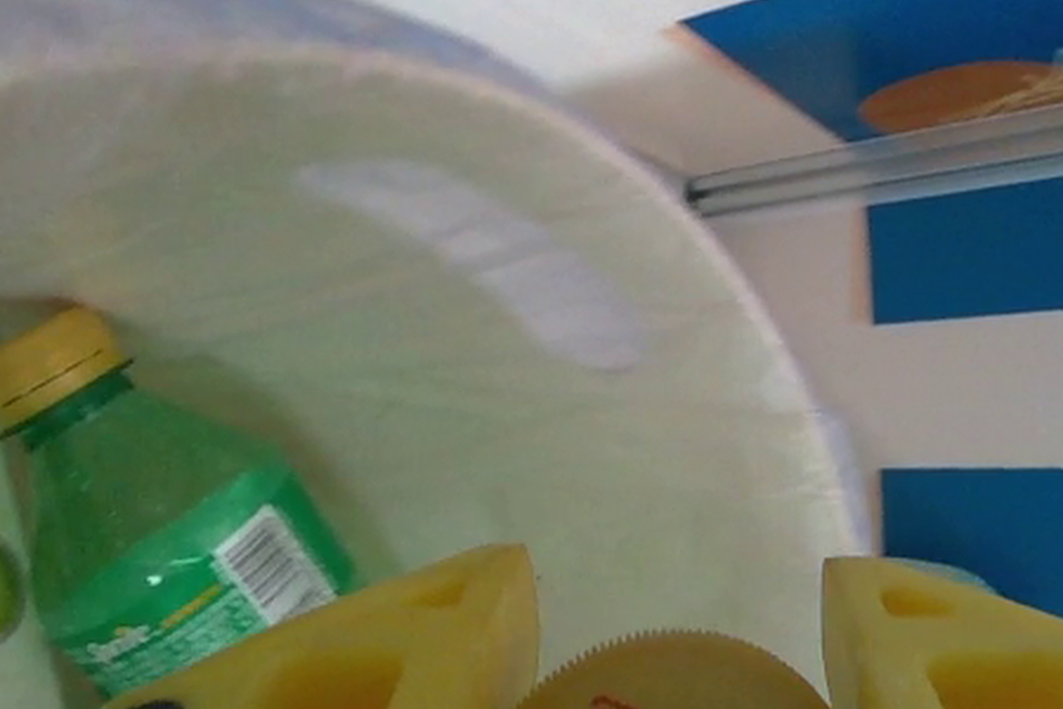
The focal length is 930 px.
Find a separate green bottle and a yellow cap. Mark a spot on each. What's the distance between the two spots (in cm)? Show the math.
Separate green bottle: at (183, 540), depth ≈ 20.9 cm
Yellow cap: at (62, 355), depth ≈ 21.4 cm
Offset in the image plane ≈ 5.1 cm
Depth offset = 21.4 - 20.9 = 0.5 cm
Total distance = sqrt(offset in the image plane^2 + depth offset^2) = sqrt(5.1^2 + 0.5^2) = 5.1 cm
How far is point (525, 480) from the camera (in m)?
0.235
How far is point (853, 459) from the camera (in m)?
0.722
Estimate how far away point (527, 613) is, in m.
0.088
